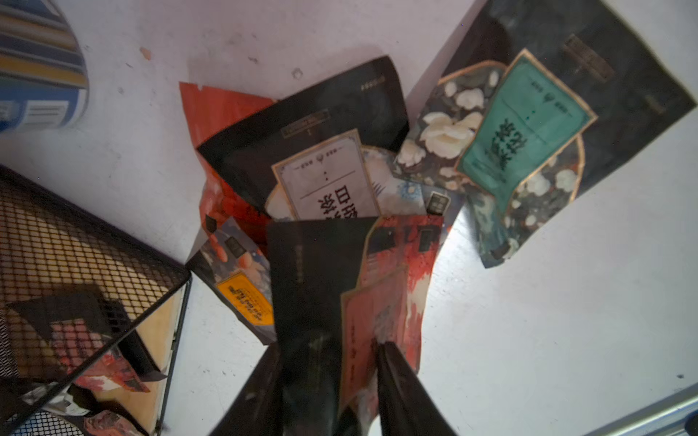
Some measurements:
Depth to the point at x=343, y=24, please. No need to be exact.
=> The depth is 0.10 m.
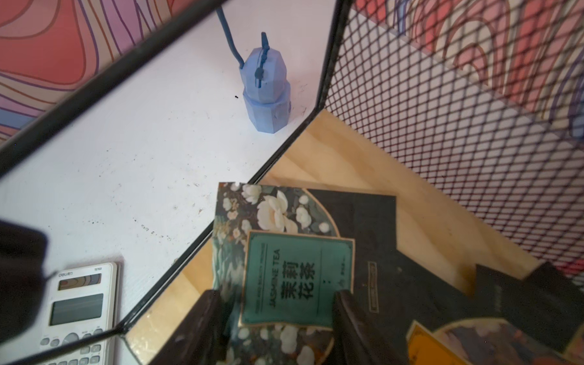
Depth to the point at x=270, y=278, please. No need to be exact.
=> The depth is 0.08 m.
